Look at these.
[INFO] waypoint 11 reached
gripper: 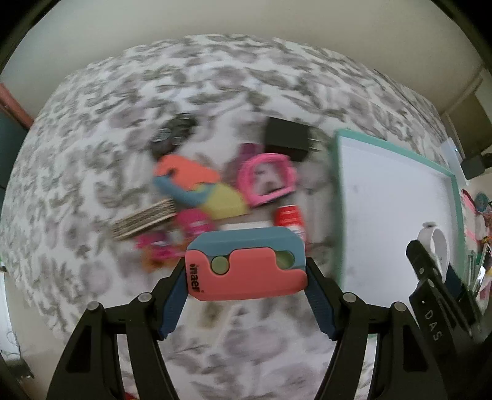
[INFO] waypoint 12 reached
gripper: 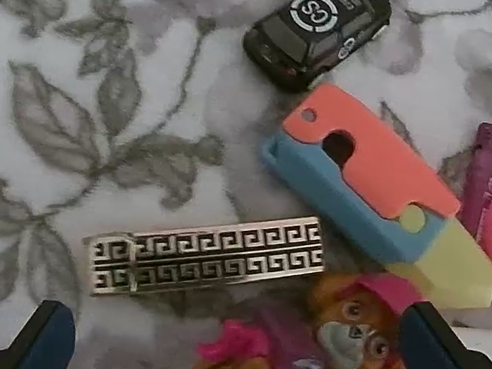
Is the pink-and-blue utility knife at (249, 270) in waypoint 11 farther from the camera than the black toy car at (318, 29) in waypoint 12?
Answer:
No
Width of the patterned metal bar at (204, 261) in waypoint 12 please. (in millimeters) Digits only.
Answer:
19
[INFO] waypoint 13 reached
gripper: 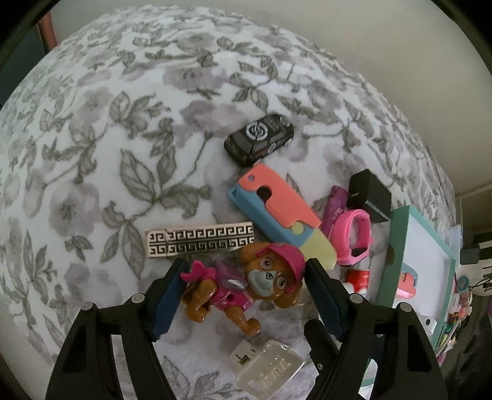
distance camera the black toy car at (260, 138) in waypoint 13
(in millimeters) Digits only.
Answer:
144
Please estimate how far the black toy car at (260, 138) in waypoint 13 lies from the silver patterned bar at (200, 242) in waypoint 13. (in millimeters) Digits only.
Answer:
92
